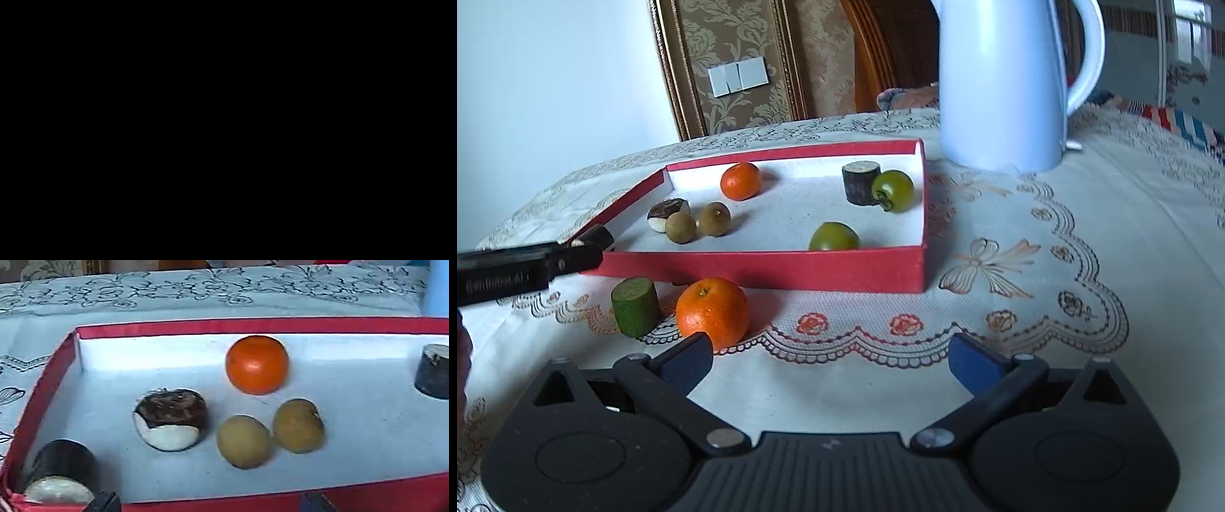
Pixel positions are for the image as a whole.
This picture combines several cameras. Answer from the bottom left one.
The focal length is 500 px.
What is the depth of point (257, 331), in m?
0.375
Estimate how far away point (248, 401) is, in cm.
33.1
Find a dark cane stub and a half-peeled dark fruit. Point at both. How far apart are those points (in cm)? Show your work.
Dark cane stub: at (440, 370), depth ≈ 32.0 cm
Half-peeled dark fruit: at (170, 420), depth ≈ 26.8 cm
Offset across the image ≈ 18.3 cm
Depth offset = 32.0 − 26.8 = 5.2 cm
Total distance = √(offset across the image² + depth offset²) = √(18.3² + 5.2²) = 19.0 cm
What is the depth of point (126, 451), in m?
0.278
